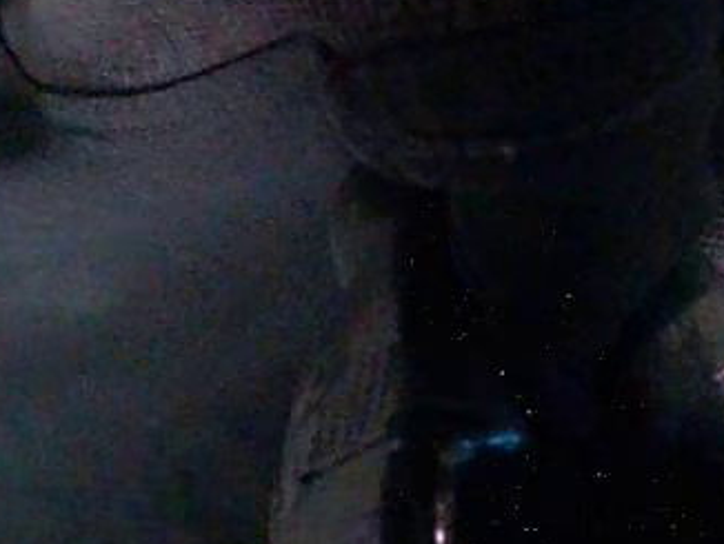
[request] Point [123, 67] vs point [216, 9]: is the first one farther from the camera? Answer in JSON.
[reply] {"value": true}
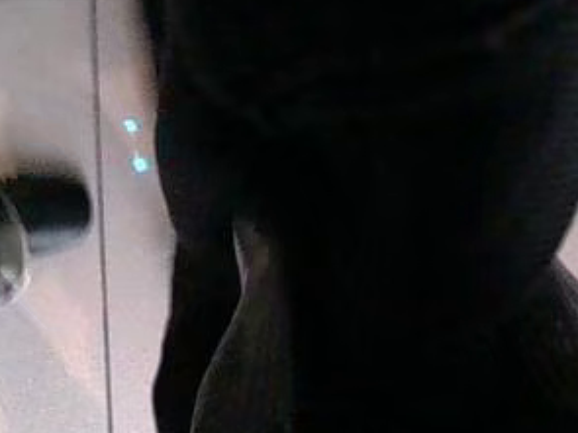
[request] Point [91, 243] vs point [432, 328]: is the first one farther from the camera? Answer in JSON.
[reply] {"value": true}
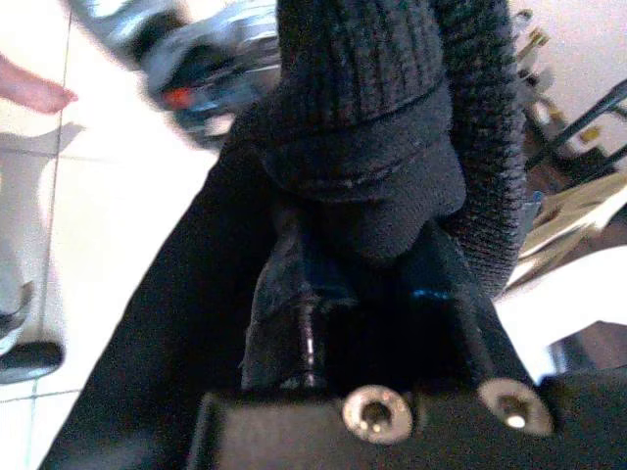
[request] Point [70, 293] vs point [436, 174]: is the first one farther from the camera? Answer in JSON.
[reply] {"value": true}
